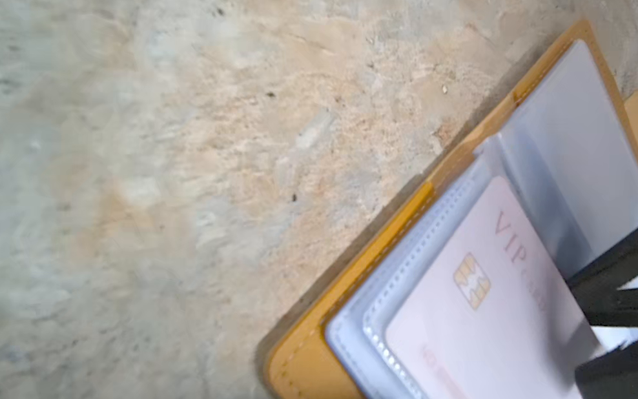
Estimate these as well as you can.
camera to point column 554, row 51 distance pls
approximately 14.3 cm
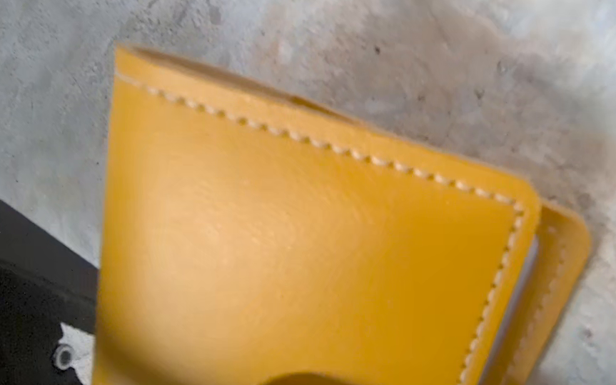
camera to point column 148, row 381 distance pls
approximately 9.1 cm
